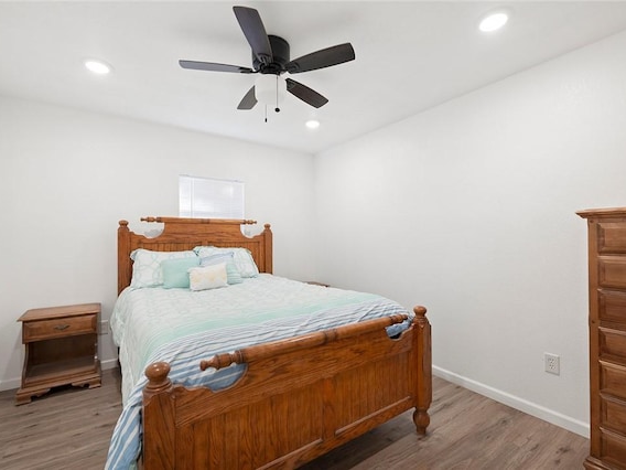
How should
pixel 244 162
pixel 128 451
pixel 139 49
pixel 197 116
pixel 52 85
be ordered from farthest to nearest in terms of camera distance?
pixel 244 162
pixel 197 116
pixel 52 85
pixel 139 49
pixel 128 451

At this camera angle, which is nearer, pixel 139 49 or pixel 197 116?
pixel 139 49

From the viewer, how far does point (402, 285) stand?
3206 millimetres

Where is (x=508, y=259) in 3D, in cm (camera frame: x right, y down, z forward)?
(153, 19, 237)

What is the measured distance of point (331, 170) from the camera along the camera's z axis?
4237mm

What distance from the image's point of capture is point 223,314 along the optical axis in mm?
1745

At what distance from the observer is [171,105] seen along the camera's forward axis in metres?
2.85

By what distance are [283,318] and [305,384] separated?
358mm

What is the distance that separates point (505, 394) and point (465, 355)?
1.24 ft

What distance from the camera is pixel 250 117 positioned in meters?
3.14

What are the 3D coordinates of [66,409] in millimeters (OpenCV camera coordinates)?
(-1871, 1327, 2277)

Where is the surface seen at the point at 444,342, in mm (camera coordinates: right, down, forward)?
(1234, 1008, 2837)

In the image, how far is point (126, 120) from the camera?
10.4ft

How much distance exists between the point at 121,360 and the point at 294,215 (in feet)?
9.09

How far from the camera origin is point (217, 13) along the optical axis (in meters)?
1.69

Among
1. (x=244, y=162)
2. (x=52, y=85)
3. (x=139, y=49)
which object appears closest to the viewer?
(x=139, y=49)

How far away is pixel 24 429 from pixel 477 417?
3167 mm

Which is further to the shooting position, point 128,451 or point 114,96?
point 114,96

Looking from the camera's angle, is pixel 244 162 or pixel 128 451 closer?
pixel 128 451

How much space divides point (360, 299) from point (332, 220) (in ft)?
7.32

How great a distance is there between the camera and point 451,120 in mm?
2768

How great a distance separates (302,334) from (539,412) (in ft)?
6.36

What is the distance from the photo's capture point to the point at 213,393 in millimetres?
1260
